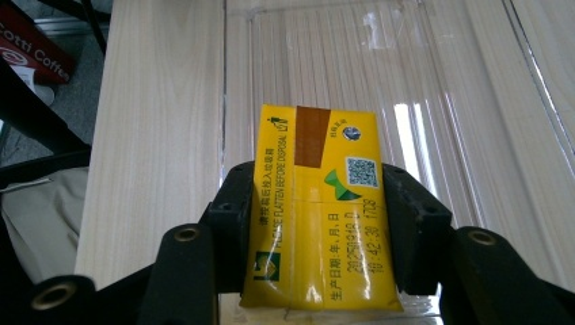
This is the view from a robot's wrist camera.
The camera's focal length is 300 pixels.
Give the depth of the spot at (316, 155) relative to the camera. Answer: Around 8.1 cm
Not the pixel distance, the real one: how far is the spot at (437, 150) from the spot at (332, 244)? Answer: Around 17.1 cm
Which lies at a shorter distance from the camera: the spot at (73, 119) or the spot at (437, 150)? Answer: The spot at (437, 150)
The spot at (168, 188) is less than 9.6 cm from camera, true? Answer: Nope
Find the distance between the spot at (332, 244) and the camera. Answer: Around 7.0 cm
